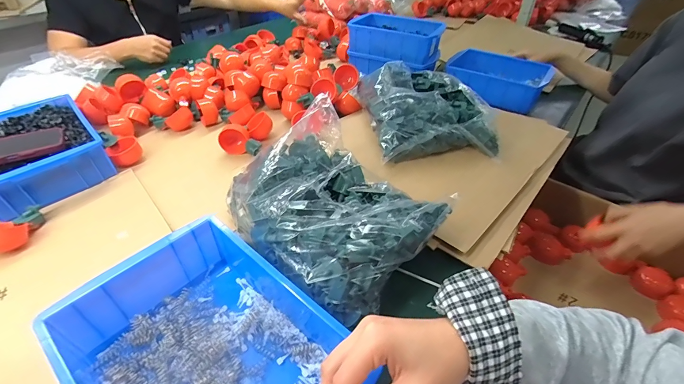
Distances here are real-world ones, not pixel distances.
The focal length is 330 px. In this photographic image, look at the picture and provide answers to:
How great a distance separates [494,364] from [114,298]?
15.75 inches

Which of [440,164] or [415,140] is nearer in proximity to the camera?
[415,140]

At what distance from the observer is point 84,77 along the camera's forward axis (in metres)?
0.92

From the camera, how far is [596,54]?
1270 mm

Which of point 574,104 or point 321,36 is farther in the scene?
point 321,36

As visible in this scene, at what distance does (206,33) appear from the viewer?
2.28 m

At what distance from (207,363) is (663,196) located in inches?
35.27

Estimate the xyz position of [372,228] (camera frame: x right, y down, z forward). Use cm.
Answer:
(3.9, 4.6, 41.4)

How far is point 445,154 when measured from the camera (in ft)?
2.21

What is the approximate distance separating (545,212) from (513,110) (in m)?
0.28

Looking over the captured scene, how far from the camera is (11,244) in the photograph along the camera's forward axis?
20.30 inches

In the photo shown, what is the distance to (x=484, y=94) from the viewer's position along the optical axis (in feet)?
2.91

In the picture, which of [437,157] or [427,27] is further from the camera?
[427,27]

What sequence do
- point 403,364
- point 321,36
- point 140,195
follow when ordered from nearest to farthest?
point 403,364 → point 140,195 → point 321,36

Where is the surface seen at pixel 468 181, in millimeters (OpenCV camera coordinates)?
(282, -23, 736)

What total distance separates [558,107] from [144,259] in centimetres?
99.9

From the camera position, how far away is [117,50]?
101.6cm

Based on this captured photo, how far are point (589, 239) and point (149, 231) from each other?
29.79 inches

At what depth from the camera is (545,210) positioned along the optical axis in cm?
78.7

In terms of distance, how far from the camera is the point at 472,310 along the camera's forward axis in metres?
0.26

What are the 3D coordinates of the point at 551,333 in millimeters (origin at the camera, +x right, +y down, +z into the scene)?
(185, 125, 291)

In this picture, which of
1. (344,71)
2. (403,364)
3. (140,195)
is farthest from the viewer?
(344,71)
